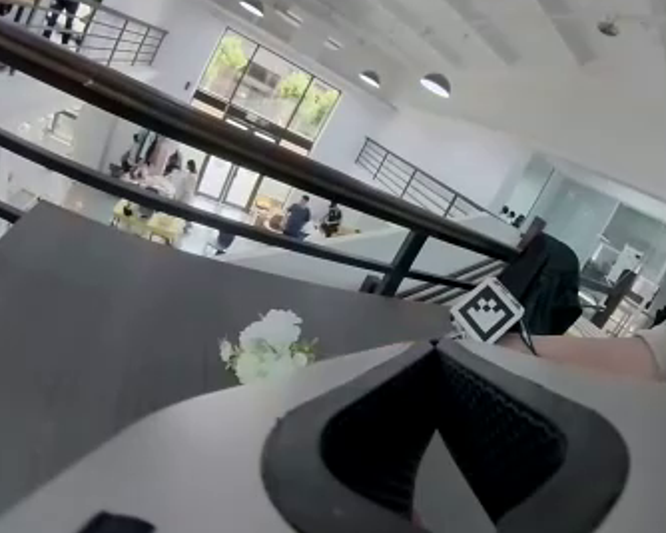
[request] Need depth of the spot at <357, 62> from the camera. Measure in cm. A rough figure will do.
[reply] The depth is 648 centimetres.
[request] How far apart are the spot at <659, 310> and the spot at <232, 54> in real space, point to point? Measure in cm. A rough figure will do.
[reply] Looks like 1023 centimetres.
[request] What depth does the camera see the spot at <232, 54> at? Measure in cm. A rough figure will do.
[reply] Around 633 centimetres.
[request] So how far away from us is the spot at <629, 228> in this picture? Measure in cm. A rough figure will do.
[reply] Depth: 345 centimetres.
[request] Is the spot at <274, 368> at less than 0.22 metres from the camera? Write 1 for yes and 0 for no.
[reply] 0
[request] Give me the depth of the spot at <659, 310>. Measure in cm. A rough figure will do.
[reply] It's about 309 centimetres away.
